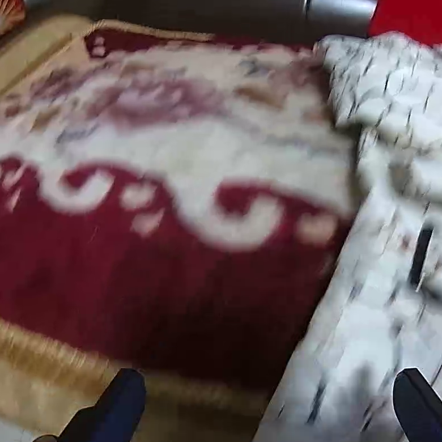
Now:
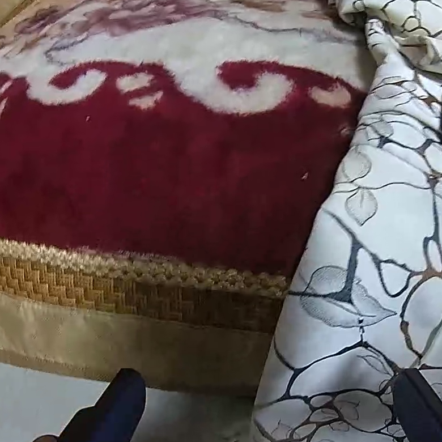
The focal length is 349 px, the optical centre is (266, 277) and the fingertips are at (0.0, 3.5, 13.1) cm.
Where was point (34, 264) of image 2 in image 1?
[47, 356]
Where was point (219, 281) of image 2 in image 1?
[208, 400]
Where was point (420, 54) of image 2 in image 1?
[406, 178]
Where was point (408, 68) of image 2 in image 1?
[391, 201]
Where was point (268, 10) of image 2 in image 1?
[269, 106]
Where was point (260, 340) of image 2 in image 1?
[243, 439]
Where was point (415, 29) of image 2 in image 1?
[405, 148]
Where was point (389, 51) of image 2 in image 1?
[376, 178]
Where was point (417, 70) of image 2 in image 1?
[400, 198]
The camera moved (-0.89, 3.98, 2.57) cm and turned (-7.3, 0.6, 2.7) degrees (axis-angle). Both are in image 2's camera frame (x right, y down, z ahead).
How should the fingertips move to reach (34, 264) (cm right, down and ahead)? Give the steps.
Match in image 1: (47, 356)
Lens distortion: too large to triangulate
Depth ~ 16.6 cm
Right of the camera ~ -13.2 cm
Down from the camera ~ -0.8 cm
From the fingertips = (right, down, depth) - fingertips = (-13.2, -0.8, 16.6) - (0.0, 3.5, 13.1) = (-13.2, -4.3, 3.5) cm
Between the fingers? no
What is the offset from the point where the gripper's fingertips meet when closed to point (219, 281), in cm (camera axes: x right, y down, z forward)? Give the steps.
Match in image 1: (208, 400)
Lens distortion: too large to triangulate
Depth ~ 15.7 cm
Right of the camera = (x - centre x) * depth / focal length = (219 - 266) * 15.7 / 349 = -2.1 cm
Down from the camera = (y - centre y) * depth / focal length = (281 - 277) * 15.7 / 349 = 0.2 cm
From the fingertips = (right, down, depth) - fingertips = (-2.1, 0.2, 15.7) - (0.0, 3.5, 13.1) = (-2.1, -3.3, 2.6) cm
Between the fingers? no
